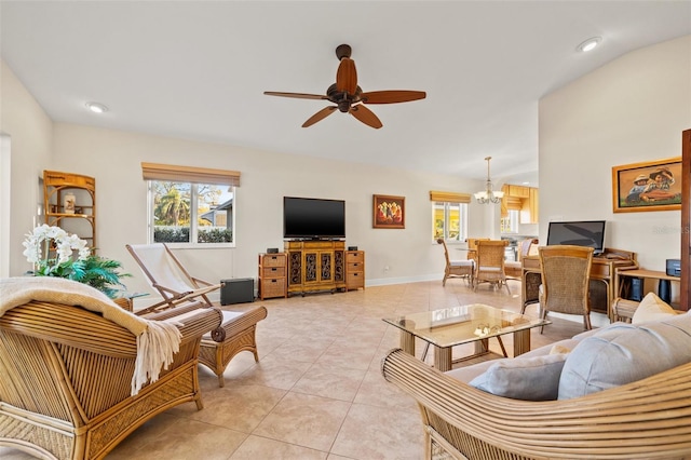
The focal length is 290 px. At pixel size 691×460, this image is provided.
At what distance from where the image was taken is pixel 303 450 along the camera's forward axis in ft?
4.44

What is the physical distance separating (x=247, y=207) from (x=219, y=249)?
2.60ft

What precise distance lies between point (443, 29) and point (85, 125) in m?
4.32

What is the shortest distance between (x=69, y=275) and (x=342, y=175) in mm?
4235

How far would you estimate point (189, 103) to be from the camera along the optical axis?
3223mm

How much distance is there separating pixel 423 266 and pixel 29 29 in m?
6.36

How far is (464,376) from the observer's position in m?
1.22

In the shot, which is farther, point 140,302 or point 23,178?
point 140,302

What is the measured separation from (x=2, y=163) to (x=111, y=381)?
2674 mm

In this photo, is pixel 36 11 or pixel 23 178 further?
pixel 23 178

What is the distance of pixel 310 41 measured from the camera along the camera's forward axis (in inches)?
92.1

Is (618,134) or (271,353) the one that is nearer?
(271,353)

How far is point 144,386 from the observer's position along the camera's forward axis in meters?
1.35

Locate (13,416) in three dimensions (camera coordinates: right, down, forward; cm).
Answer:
(-141, 79, 122)

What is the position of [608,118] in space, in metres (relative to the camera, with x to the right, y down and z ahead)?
(2.81, -1.19, 3.06)

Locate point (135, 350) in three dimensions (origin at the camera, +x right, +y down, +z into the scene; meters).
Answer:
(-0.83, 0.48, 1.14)

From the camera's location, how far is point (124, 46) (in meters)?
2.32

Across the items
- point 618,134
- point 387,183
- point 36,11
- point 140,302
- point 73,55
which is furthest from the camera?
point 387,183

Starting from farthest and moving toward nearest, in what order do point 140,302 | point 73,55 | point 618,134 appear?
point 140,302 → point 618,134 → point 73,55

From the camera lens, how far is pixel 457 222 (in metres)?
7.05

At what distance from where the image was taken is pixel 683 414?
478mm

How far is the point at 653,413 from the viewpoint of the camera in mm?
492

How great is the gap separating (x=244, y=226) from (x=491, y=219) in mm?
5967
